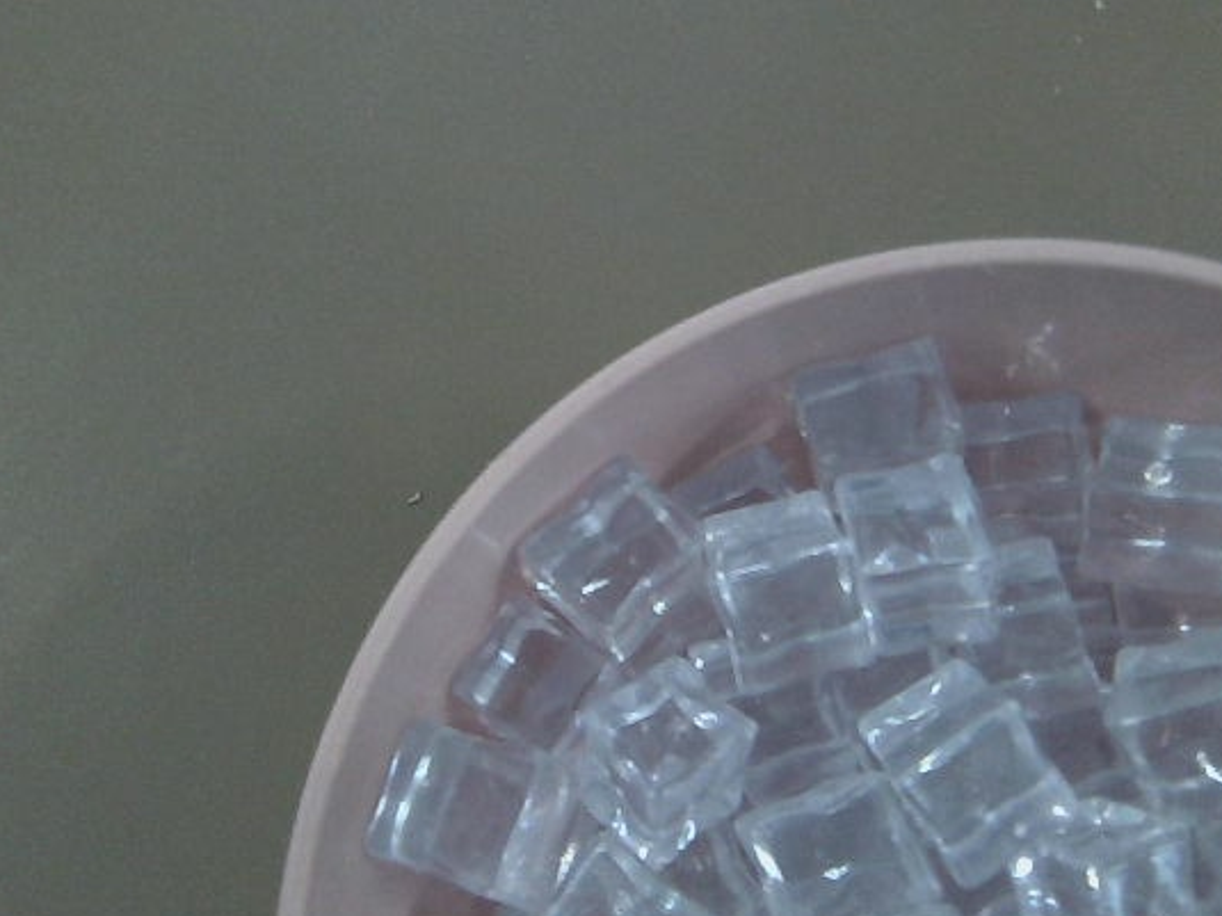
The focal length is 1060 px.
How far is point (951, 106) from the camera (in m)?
0.26
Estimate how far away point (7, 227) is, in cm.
26.3
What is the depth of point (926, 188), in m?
0.25
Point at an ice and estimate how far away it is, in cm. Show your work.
Pixel: (914, 517)
Edge pixels: (900, 467), (943, 643)
Size in the image = √((943 - 900)² + (643 - 467)²) = 181 px
Physical size ≈ 3.0 cm
Distance from the camera = focal length · physical size / size in the image = 1060 · 3.0 / 181 = 17.6 cm
